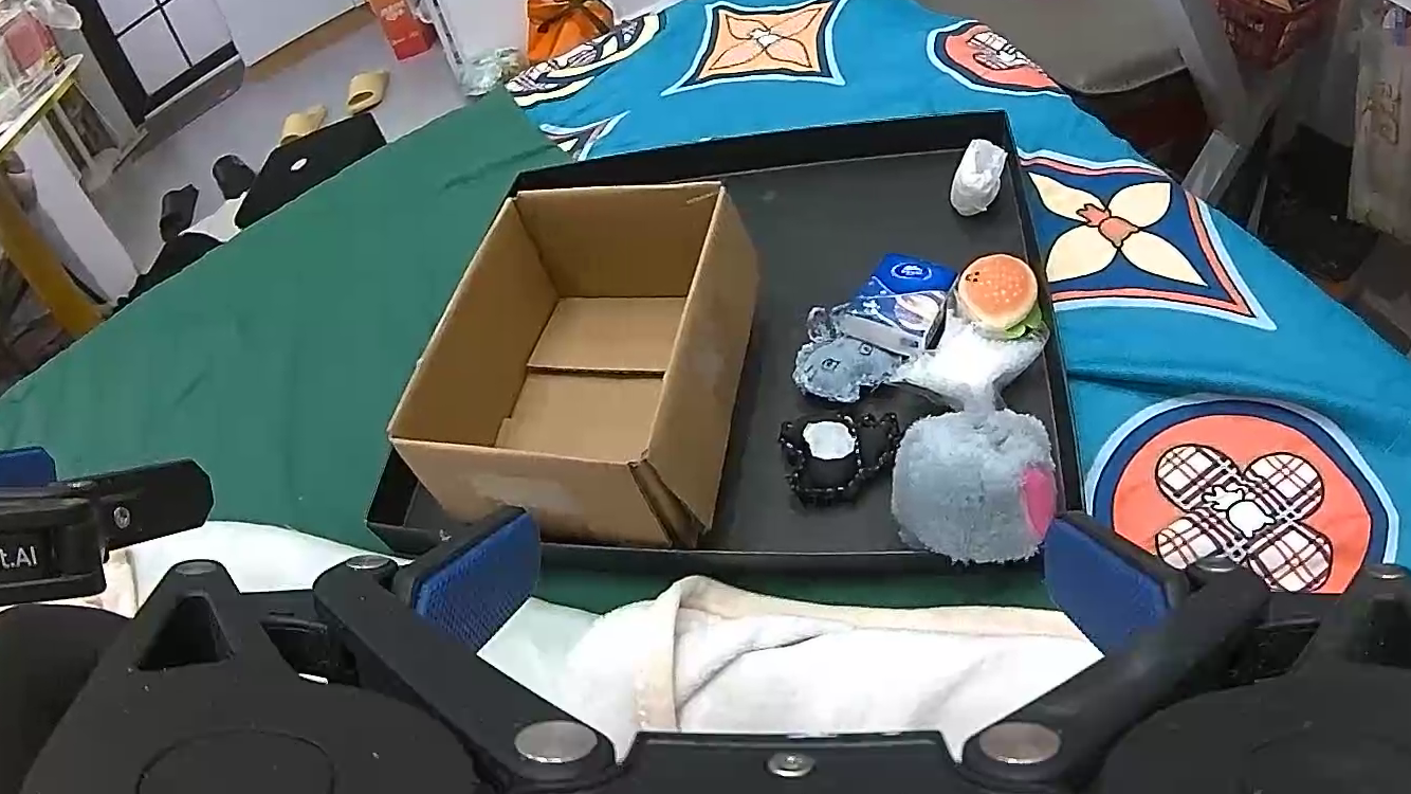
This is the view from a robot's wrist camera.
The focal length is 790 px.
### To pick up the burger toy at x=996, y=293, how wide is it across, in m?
About 0.052 metres

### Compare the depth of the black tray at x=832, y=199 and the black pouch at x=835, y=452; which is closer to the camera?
The black pouch

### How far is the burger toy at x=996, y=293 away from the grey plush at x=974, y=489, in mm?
About 164 millimetres

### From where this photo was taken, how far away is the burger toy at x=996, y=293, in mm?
About 462 millimetres

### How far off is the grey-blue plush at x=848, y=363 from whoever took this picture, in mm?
About 461 millimetres

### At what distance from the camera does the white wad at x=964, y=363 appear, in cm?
About 43.5 centimetres

